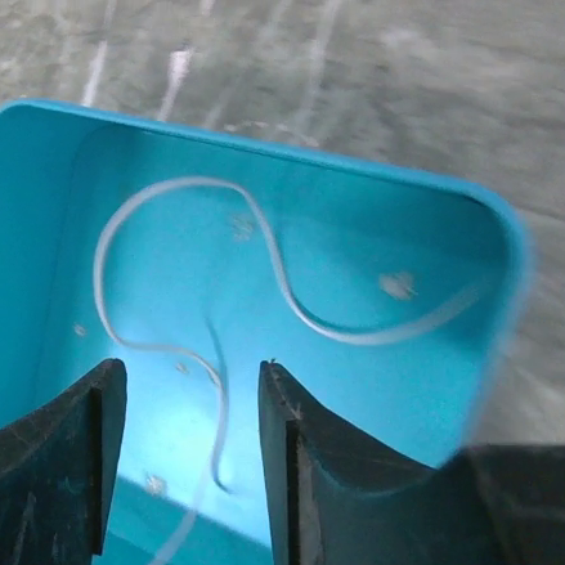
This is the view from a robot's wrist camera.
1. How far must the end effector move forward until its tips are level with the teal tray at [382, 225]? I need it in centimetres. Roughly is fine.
7
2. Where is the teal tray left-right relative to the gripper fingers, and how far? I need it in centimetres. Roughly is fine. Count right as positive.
7
